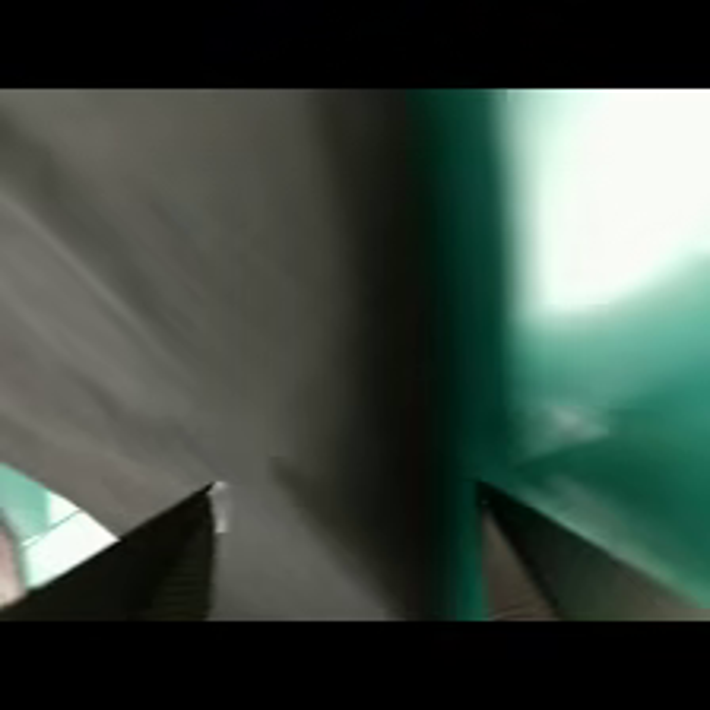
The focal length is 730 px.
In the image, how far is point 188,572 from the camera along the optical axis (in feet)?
0.443

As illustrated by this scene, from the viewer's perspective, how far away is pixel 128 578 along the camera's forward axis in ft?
0.377

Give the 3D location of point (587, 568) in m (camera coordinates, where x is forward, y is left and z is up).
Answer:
(0.124, -0.048, -0.030)

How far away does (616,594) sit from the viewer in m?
0.115

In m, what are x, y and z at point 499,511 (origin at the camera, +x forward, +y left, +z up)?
(0.156, -0.041, -0.025)

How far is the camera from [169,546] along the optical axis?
5.06 inches

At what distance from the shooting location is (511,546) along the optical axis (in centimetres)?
14.6

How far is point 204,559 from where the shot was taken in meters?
0.146

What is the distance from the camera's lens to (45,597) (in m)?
0.108

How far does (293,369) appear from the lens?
6.31 inches

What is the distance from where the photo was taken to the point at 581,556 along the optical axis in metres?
0.129

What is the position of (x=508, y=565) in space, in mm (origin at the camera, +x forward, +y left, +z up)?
(149, -41, -35)
